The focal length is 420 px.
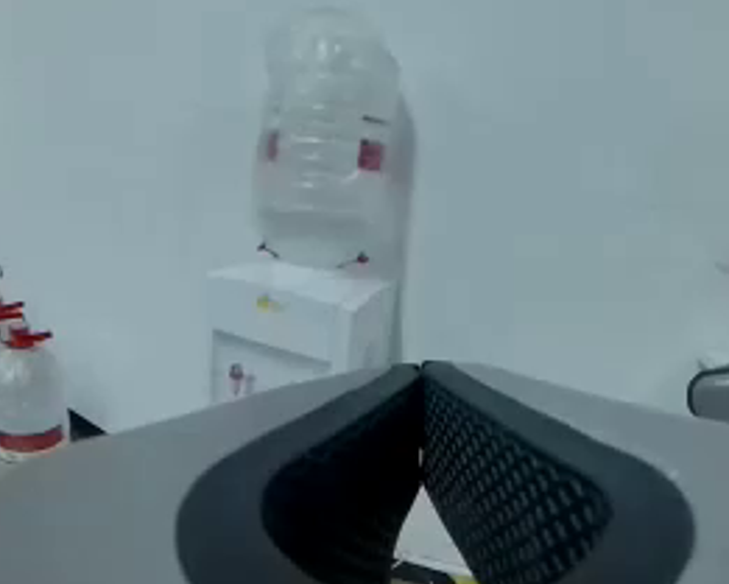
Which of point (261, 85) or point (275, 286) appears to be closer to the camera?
point (275, 286)

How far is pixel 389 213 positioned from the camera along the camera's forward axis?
2.916 ft

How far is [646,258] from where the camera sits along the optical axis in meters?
0.803

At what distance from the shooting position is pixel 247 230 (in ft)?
3.614

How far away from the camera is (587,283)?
85.6 cm

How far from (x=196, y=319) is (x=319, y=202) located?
650mm

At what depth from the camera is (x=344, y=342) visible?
0.738 meters

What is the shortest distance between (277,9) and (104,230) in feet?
2.920

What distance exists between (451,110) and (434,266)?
14.22 inches

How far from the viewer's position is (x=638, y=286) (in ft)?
2.700

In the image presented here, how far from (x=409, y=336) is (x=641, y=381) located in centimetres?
53.8

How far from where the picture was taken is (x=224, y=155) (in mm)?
1083

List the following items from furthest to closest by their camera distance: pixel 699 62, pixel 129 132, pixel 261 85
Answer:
pixel 129 132, pixel 261 85, pixel 699 62

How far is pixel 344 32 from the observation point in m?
0.660

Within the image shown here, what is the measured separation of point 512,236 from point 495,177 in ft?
0.445

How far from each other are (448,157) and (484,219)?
16.1 cm

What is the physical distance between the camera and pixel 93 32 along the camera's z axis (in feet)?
3.924

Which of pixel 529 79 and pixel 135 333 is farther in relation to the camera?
pixel 135 333

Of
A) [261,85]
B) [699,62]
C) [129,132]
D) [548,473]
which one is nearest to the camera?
[548,473]

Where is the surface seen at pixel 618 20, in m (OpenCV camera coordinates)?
(0.568, -0.572, 0.692)

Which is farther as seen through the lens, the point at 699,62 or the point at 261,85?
the point at 261,85

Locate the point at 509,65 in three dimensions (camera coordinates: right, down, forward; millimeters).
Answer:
(321, -489, 799)

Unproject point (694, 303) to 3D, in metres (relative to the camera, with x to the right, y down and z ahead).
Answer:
(0.711, 0.072, 0.791)
